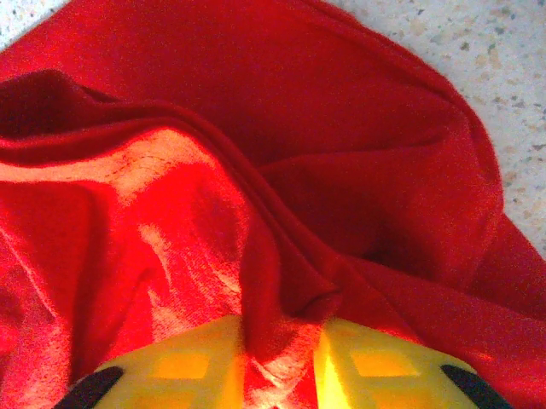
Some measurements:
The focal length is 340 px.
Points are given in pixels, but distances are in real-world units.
> Give me the direct distance from the point at (19,14) to the point at (188,95).
~9.1 centimetres
> Which object lies further away from the lens, the point at (106,85) or the point at (30,357)?
the point at (106,85)
> Depth estimate for the point at (275,147), please.
~11.1 centimetres
> What's the z-distance of the point at (19,14) from the camera?
~14.1 centimetres
